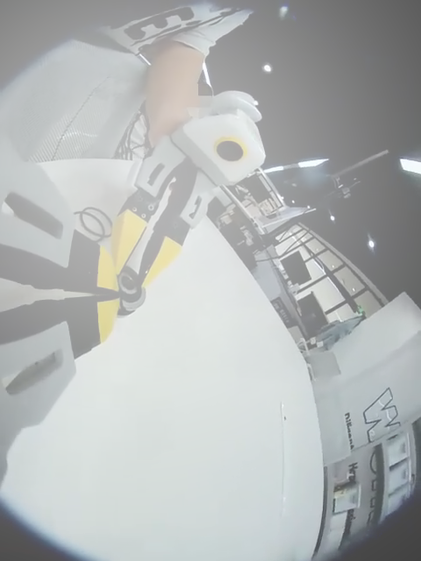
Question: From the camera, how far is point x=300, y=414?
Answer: 0.409 metres

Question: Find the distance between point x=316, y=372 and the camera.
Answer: 1.747 metres

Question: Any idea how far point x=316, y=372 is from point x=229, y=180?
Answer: 2.319 metres

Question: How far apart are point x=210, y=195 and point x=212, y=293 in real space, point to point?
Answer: 0.176 metres

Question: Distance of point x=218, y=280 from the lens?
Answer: 0.364 metres

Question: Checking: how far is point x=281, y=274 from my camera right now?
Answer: 2.405 metres

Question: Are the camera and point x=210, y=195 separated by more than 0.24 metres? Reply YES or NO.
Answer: NO

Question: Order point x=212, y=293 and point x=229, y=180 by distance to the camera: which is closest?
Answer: Point x=229, y=180

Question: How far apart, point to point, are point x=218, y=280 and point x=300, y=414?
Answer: 0.470 metres

